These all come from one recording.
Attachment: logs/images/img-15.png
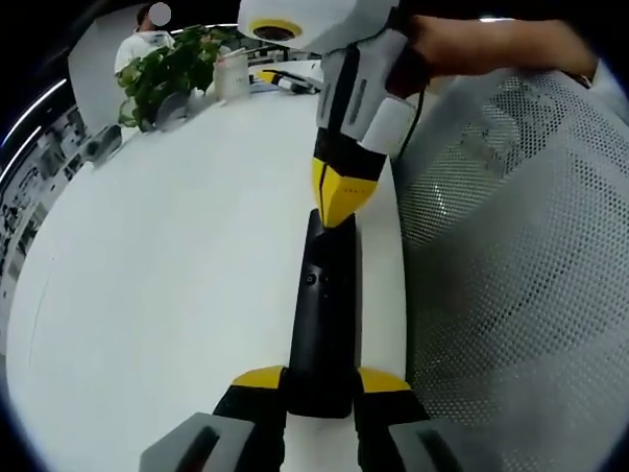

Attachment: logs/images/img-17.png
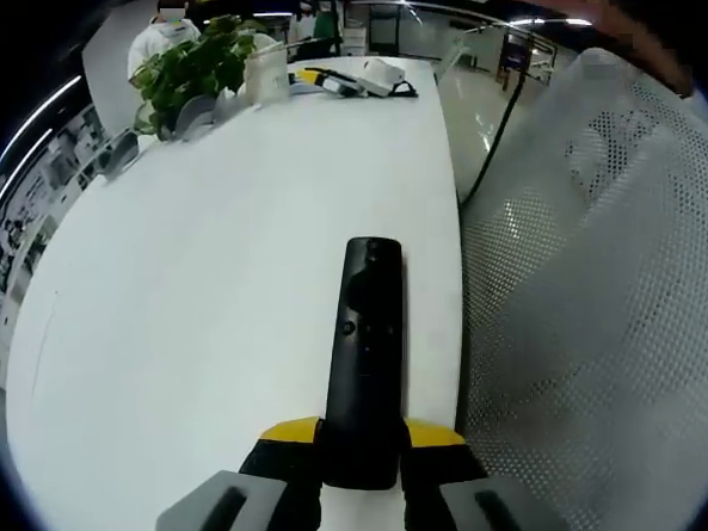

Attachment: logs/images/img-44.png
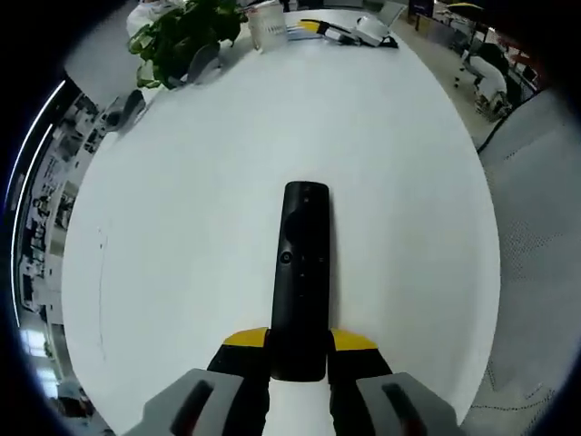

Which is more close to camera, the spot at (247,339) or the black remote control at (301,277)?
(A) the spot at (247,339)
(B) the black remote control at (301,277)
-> (A)
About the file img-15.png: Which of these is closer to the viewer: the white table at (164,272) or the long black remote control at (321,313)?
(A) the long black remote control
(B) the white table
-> (A)
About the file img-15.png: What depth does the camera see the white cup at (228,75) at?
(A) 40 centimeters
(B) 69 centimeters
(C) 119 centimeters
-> (A)
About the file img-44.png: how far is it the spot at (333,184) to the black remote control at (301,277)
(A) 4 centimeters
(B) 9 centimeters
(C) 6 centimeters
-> (B)
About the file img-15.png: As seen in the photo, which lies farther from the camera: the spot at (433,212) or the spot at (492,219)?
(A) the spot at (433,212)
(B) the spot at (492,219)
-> (A)
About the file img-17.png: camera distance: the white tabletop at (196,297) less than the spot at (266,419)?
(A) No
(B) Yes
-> (A)
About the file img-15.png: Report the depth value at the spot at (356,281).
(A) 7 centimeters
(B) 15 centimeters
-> (B)
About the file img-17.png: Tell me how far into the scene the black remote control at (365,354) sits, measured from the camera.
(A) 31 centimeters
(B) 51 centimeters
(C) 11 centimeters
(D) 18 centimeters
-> (C)
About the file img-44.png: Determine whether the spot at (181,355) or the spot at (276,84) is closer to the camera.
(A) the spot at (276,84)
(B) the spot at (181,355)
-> (B)
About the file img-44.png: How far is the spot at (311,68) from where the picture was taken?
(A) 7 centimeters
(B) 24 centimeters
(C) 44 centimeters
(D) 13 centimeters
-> (B)
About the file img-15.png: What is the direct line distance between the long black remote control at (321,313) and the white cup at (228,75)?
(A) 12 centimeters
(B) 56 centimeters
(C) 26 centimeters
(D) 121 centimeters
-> (B)
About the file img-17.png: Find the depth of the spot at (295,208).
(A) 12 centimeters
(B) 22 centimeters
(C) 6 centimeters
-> (B)
